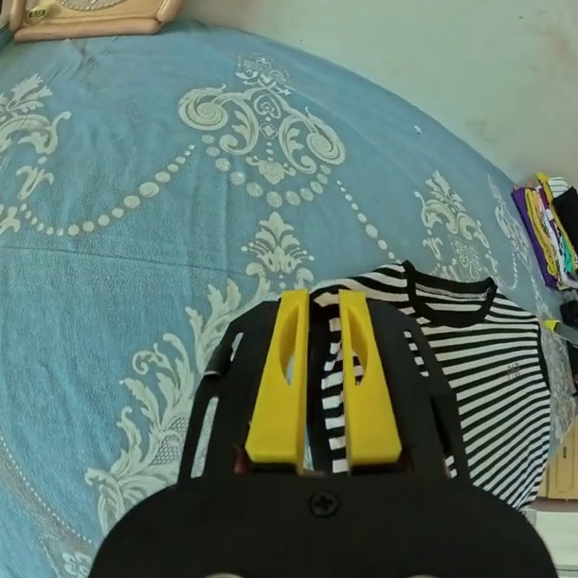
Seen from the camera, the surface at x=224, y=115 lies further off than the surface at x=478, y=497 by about 8.8 inches.
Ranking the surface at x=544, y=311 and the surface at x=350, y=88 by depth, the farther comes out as the surface at x=544, y=311.
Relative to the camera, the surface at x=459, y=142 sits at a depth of 21.5 inches.
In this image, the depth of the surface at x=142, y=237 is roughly 7.4 inches.
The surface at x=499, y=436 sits 9.7 inches from the camera.
